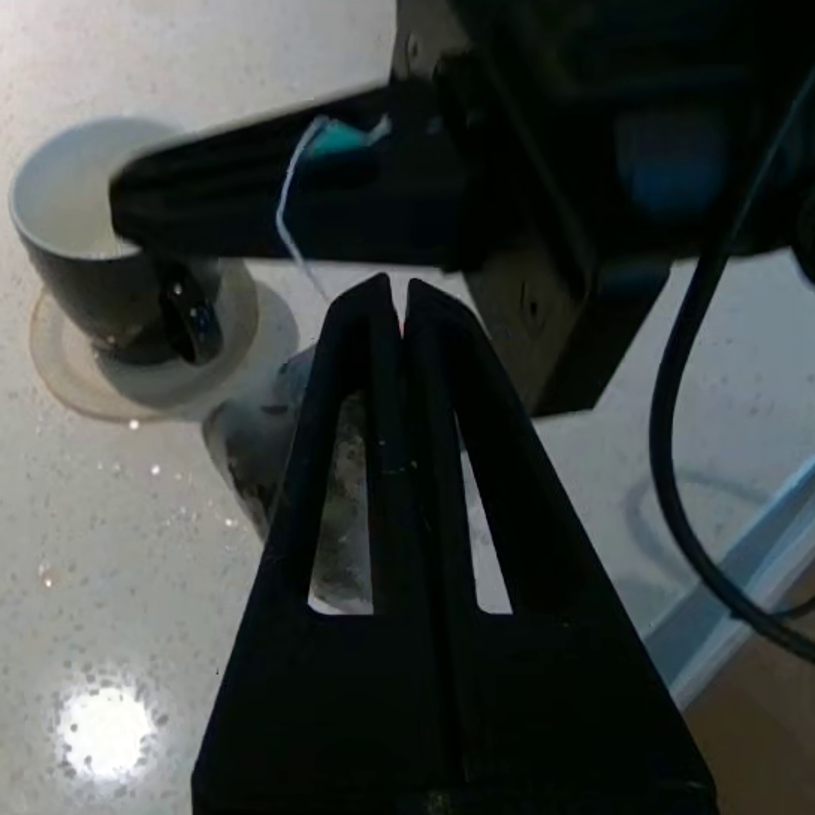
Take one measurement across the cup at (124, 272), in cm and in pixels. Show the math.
True span ≈ 11.5 cm
Endpoints: (81, 126), (151, 363)
Span in the image = √((151 − 81)² + (363 − 126)²) = 247 px
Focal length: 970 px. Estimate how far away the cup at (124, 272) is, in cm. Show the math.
Distance = focal length × true span ÷ span in the image = 970 × 11.5 ÷ 247 = 45.2 cm
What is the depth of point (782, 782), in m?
1.084
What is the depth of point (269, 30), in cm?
63.7
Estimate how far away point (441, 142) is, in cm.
21.3
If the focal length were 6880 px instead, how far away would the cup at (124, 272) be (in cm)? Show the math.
Distance = focal length × true span ÷ span in the image = 6880 × 11.5 ÷ 247 = 320.3 cm
